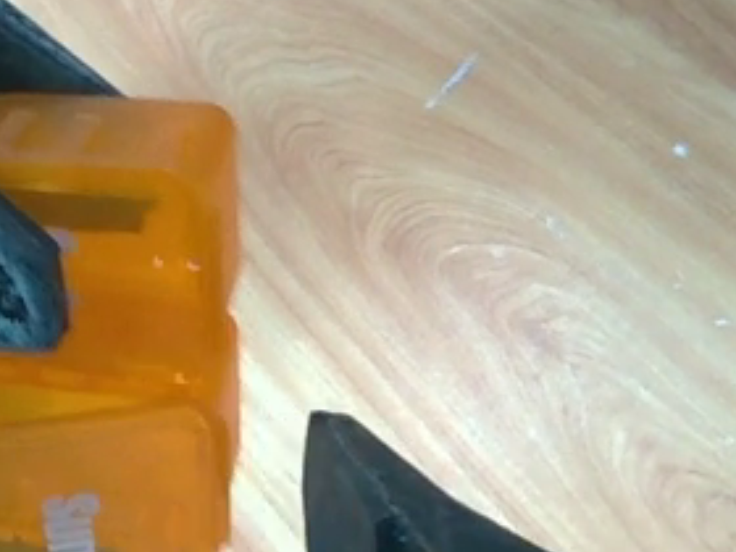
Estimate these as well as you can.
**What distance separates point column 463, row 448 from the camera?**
Point column 463, row 448 sits about 35.7 cm away.

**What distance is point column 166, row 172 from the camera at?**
The camera is 11.8 cm from point column 166, row 172.

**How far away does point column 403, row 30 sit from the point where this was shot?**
Roughly 36.6 cm from the viewpoint.

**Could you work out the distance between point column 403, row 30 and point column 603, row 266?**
Estimated: 9.7 cm.

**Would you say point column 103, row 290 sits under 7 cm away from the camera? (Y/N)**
N

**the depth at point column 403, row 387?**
I'd estimate 36.6 cm.

